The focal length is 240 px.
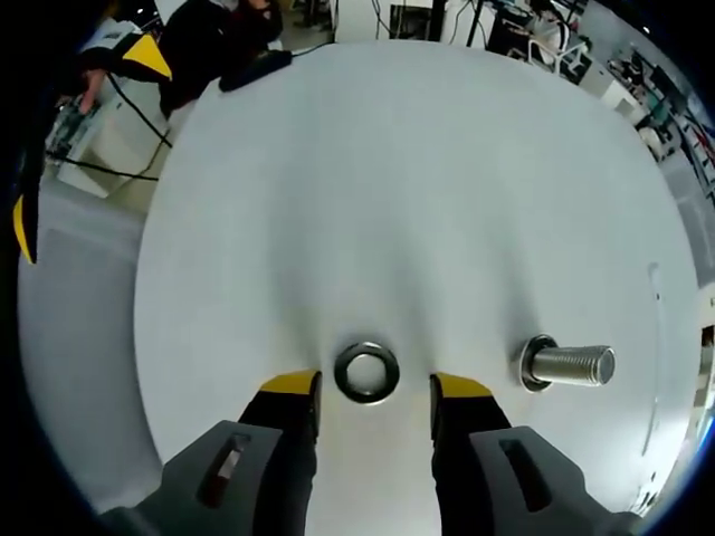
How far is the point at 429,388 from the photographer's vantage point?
116 mm

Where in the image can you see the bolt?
(564, 364)

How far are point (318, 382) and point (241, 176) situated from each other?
0.159 meters

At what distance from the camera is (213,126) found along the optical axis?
0.600 ft

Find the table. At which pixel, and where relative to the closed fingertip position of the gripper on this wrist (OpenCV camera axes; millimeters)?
(391, 168), offset (14, -135, 29)

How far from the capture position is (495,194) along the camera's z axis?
14.8cm

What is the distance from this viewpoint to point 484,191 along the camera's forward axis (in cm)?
14.9

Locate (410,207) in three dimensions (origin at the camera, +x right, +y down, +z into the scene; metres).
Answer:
(0.029, -0.042, 0.146)

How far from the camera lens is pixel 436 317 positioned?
0.127 metres

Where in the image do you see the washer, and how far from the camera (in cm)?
(368,372), 12.0 cm

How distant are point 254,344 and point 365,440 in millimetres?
85

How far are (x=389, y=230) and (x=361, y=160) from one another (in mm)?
60

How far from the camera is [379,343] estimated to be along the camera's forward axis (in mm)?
124

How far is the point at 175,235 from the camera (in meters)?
0.148

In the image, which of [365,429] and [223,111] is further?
[223,111]

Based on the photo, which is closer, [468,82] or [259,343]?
[259,343]

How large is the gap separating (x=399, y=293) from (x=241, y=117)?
23.1 centimetres

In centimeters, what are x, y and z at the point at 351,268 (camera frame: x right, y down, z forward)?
(-0.8, -0.3, 13.6)

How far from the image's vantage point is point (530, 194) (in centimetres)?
14.9

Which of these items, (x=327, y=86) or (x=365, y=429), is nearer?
(x=365, y=429)
